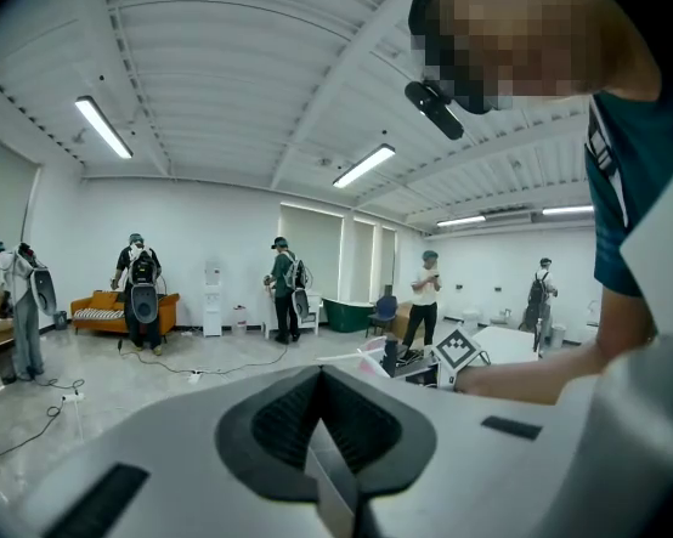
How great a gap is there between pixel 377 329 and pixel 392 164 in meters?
2.875

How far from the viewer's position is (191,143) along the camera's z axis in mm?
1675

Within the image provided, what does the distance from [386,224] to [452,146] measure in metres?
2.814

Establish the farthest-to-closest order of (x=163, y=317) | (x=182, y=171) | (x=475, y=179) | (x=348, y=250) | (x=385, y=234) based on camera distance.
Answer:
(x=385, y=234), (x=348, y=250), (x=475, y=179), (x=182, y=171), (x=163, y=317)

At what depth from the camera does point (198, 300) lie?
7.966 ft

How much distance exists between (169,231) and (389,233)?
15.574 ft

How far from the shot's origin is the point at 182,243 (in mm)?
2305

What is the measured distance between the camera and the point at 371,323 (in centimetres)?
354.6

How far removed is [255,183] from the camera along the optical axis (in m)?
2.769

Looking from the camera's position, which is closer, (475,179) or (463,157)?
(463,157)

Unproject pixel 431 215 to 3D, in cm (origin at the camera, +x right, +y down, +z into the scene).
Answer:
(223.0, -124.3, 400.8)

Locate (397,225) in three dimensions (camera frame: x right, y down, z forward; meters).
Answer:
(1.658, -1.177, 4.813)

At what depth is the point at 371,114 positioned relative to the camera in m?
1.561

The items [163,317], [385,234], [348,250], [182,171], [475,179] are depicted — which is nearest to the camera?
[163,317]

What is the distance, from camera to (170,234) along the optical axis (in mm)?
2192

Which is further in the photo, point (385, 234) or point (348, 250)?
point (385, 234)

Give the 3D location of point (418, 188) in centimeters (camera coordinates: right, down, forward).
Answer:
(150.6, -145.3, 309.8)

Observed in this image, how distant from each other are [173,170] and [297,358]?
3.401 meters

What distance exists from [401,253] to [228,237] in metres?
4.106

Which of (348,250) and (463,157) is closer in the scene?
(463,157)

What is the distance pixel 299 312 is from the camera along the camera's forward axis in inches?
99.41

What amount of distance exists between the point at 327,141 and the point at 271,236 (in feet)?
5.943

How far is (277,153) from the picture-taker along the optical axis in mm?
2225
